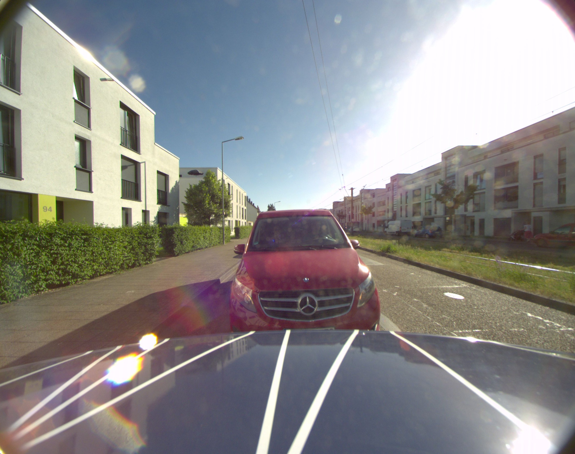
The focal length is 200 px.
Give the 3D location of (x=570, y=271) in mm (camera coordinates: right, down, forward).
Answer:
(9518, 1409, 6824)

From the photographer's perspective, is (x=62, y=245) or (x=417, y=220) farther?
(x=417, y=220)

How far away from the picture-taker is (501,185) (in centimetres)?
2375

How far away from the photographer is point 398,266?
778 cm

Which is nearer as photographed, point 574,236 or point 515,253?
point 515,253

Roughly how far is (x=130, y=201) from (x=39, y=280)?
8593mm

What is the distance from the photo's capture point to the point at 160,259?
9567 mm

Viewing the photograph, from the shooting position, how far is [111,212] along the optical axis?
10264 millimetres

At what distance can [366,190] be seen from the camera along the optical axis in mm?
63268

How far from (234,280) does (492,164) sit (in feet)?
115

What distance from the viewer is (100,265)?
5.68 meters

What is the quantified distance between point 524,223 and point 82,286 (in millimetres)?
31977

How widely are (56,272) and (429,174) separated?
48.5 meters

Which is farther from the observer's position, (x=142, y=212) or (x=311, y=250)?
(x=142, y=212)

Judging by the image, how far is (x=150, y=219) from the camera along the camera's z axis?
1307 cm

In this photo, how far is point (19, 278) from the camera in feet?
12.9

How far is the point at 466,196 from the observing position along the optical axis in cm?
2137

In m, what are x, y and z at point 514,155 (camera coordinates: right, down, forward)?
(25.04, -8.12, 22.39)

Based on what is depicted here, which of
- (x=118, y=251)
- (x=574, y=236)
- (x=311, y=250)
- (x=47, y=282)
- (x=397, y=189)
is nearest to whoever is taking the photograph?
(x=311, y=250)

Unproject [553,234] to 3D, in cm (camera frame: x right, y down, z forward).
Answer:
(1775, 34, 1355)

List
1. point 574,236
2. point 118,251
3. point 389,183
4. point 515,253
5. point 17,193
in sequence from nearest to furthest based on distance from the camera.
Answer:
point 118,251
point 17,193
point 515,253
point 574,236
point 389,183

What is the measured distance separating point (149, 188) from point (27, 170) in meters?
6.15

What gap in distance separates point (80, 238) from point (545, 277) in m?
13.2
